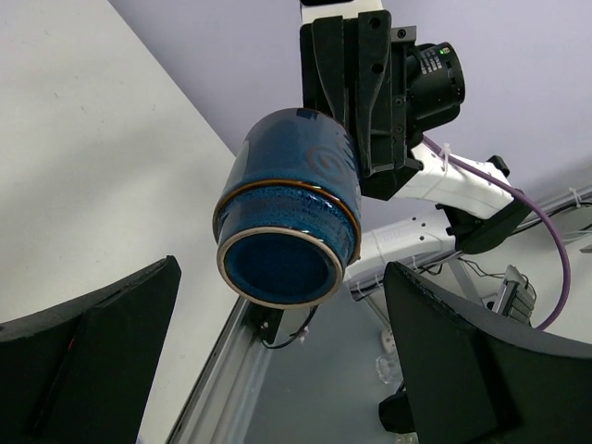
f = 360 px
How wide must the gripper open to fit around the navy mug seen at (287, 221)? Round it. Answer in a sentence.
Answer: The span of the navy mug seen at (287, 221) from edge to edge is 6 centimetres.
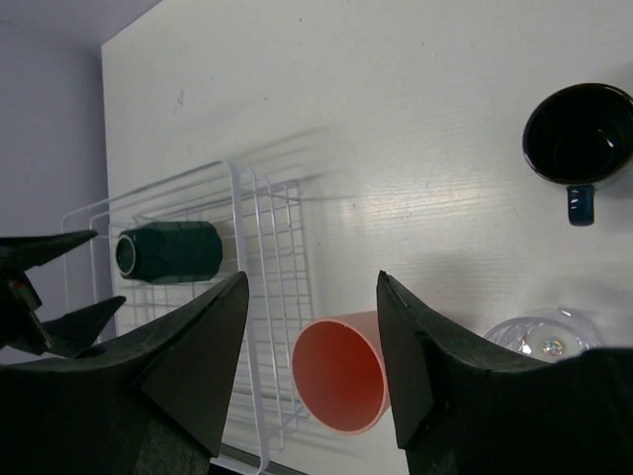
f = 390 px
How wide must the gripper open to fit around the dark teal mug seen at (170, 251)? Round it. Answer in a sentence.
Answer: The span of the dark teal mug seen at (170, 251) from edge to edge is 8 centimetres.
